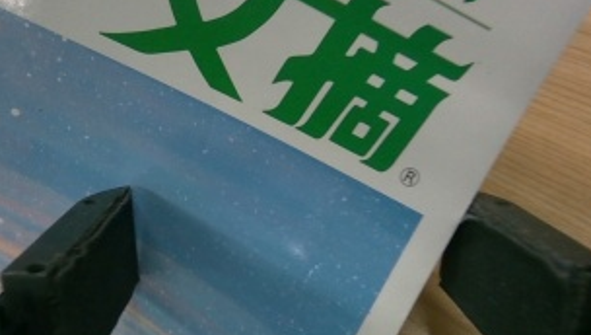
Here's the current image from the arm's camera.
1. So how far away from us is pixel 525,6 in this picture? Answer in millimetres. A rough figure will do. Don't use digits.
eighty-eight millimetres
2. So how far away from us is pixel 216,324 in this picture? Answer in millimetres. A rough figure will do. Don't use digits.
eighty-six millimetres
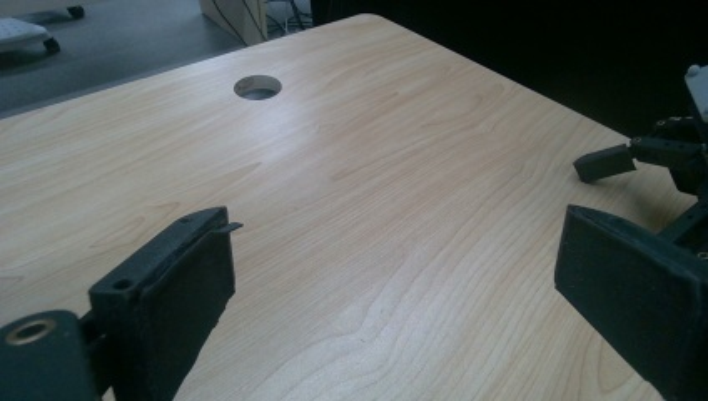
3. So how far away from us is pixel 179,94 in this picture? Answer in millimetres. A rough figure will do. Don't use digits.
three hundred sixty-seven millimetres
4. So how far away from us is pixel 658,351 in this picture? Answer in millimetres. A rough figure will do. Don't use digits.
sixty-five millimetres
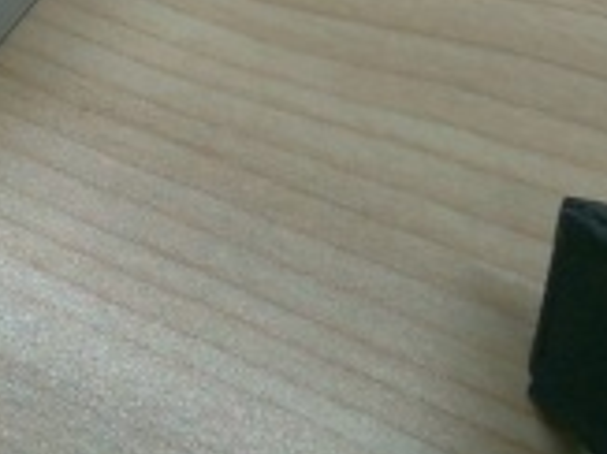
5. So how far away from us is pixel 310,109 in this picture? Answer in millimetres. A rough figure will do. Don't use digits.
one hundred twenty millimetres
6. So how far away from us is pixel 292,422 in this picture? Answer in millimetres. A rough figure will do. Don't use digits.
one hundred one millimetres
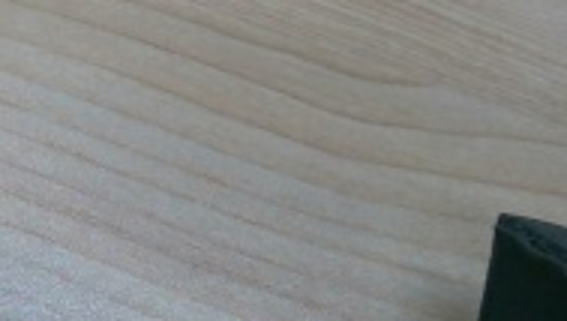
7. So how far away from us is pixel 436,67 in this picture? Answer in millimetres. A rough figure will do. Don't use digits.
one hundred thirty-seven millimetres
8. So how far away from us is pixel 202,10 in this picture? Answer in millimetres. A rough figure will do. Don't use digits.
one hundred thirty-five millimetres
